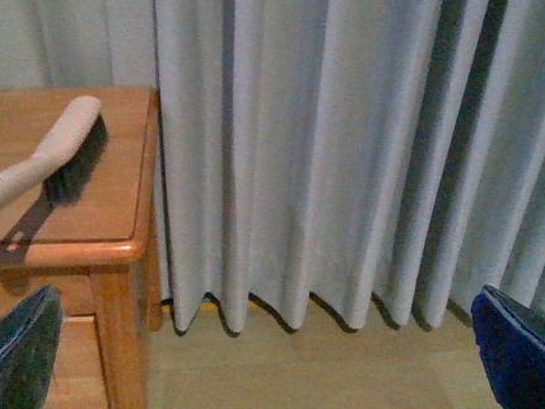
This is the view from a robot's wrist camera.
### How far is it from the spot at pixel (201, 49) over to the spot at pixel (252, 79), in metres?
approx. 0.097 metres

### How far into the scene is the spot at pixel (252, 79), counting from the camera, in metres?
approx. 0.716 metres

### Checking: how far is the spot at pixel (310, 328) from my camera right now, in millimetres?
approx. 1027 millimetres

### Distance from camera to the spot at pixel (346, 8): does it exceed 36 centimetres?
yes

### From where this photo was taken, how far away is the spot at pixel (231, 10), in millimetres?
approx. 691 millimetres

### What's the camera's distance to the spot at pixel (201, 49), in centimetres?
approx. 74.1 centimetres

